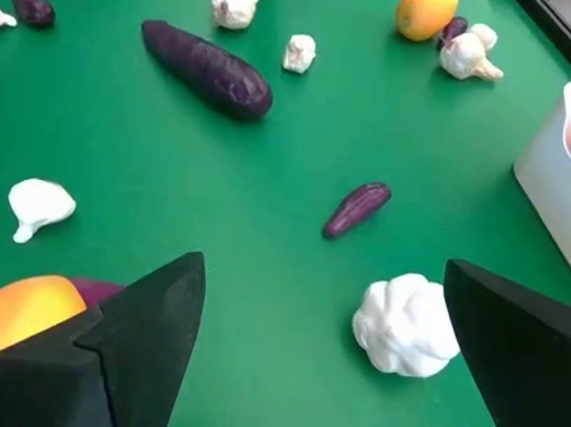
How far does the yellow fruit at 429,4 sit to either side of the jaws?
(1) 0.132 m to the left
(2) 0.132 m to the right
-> (2) 0.132 m to the right
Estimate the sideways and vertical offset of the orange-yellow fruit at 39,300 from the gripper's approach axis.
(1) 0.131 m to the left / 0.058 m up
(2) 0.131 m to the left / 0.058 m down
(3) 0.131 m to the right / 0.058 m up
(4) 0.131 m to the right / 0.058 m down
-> (2) 0.131 m to the left / 0.058 m down
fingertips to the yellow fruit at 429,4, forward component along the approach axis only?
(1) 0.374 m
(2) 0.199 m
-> (1) 0.374 m
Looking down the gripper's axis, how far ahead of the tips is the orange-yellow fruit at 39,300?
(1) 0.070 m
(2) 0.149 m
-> (1) 0.070 m
